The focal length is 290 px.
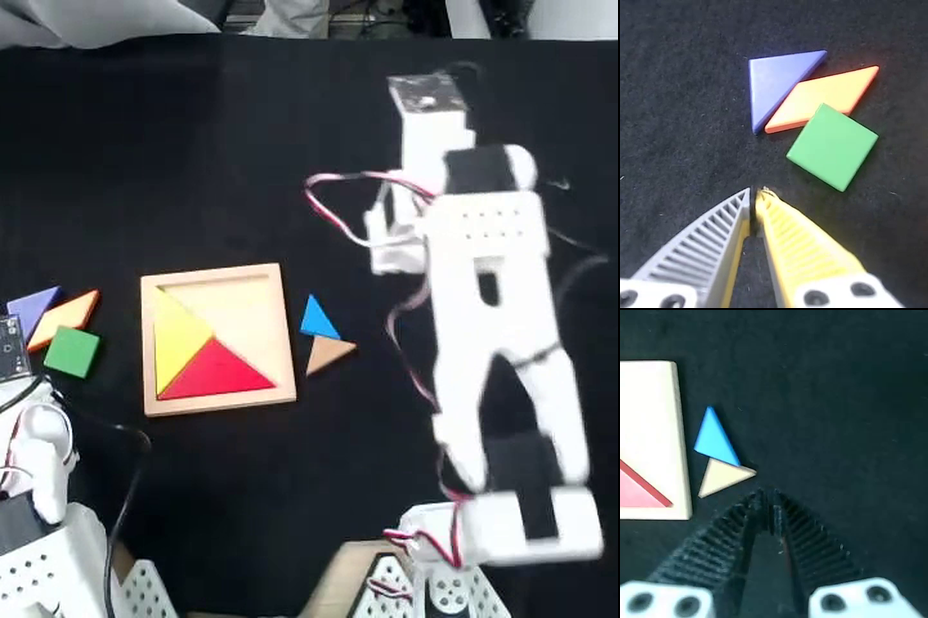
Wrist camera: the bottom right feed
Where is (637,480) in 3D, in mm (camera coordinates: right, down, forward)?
(-107, 13, 235)

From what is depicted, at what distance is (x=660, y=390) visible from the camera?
0.21 metres

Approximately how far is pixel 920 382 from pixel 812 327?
0.281ft

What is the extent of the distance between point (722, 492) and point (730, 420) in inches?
2.30

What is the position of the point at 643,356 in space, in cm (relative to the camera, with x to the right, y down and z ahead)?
(-9.3, -7.7, 21.2)

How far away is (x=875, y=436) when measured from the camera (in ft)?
0.72

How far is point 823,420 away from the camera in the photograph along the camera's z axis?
0.22m

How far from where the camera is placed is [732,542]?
99 mm

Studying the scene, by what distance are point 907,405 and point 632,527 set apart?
24.1 cm

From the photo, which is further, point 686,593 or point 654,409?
point 654,409

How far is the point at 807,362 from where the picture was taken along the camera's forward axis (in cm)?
20.6

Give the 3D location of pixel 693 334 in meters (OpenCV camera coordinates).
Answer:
(-0.056, -0.090, 0.205)

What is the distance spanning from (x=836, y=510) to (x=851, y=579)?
0.16 meters

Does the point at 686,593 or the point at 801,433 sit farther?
the point at 801,433

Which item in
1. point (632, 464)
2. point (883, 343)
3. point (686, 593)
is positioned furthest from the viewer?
point (632, 464)

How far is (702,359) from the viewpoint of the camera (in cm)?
20.9

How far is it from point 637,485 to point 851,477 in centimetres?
17.0

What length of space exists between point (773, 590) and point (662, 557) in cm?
10.0

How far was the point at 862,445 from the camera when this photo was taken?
0.22m

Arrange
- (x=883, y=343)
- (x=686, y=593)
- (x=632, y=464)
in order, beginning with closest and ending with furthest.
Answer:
(x=686, y=593), (x=883, y=343), (x=632, y=464)

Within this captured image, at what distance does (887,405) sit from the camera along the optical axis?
21.0 centimetres

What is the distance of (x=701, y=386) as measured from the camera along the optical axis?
21.5 centimetres

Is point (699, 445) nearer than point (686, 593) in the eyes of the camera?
No
